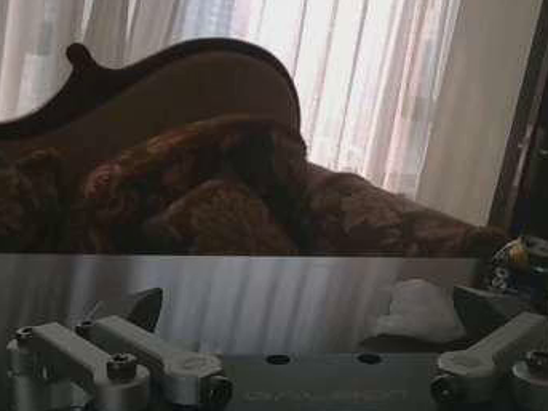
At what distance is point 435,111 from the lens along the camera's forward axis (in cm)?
270.2

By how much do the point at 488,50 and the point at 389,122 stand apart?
0.836 meters

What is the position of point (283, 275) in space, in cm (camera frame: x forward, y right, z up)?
(67.7, 1.0, -7.3)

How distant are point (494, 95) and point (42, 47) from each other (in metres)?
1.721

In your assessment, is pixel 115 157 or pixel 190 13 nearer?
pixel 115 157

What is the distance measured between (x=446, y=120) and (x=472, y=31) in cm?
38.3

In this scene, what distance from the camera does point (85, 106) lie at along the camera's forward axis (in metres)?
1.785

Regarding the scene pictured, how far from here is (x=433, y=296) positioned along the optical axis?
22.59 inches

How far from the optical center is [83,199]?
1.580 meters

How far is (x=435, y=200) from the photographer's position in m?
2.689

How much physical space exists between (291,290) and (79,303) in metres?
0.216

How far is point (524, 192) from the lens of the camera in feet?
7.628

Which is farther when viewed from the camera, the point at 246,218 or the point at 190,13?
the point at 190,13

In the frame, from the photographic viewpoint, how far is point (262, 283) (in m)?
0.641

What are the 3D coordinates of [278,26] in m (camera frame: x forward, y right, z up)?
(2.732, 0.022, 0.792)

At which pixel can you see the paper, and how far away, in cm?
[419,309], 56.8 cm

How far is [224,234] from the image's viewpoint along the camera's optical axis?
160.0 cm
